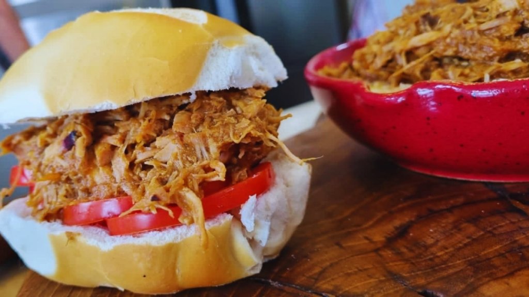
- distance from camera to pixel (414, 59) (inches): 12
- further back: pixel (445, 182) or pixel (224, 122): pixel (445, 182)
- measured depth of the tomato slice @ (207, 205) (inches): 10
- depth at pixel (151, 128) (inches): 10
